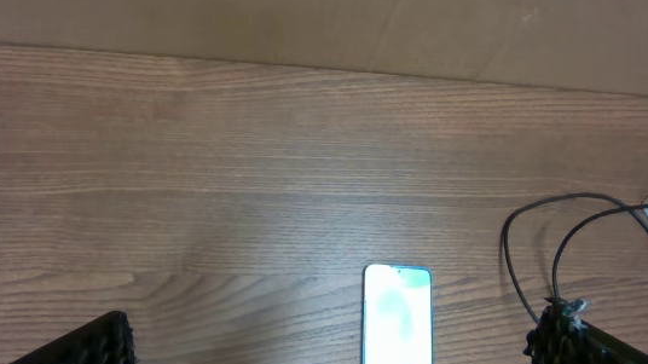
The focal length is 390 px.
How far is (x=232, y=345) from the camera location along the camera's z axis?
0.39 meters

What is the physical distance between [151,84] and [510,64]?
43.9cm

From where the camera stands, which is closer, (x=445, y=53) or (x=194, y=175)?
(x=194, y=175)

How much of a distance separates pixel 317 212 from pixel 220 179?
0.11 metres

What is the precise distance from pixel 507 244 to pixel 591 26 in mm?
259

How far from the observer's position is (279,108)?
1.554 feet

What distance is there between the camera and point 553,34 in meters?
0.45

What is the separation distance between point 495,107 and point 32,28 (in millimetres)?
555

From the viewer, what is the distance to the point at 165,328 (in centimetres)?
38.4

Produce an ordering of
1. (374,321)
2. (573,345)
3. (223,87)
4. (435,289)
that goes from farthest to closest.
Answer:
1. (223,87)
2. (435,289)
3. (374,321)
4. (573,345)

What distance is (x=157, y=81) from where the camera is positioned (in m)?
0.46

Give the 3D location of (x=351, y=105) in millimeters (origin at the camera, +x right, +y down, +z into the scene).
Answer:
(33, -94, 489)

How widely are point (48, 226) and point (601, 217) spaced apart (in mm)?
642

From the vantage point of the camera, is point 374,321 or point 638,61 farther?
point 638,61

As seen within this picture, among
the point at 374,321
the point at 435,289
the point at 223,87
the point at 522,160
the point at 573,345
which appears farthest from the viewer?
the point at 522,160

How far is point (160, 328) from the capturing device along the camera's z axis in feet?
1.26

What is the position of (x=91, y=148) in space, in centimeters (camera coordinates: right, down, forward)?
(-25.3, -3.7, 42.6)

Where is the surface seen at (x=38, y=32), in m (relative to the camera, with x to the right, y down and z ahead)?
(-0.315, -0.165, 0.432)

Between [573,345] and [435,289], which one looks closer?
[573,345]

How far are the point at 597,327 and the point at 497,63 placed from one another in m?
0.34

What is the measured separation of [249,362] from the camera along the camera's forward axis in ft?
1.27

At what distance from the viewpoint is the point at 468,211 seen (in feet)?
1.55

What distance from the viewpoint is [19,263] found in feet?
1.25
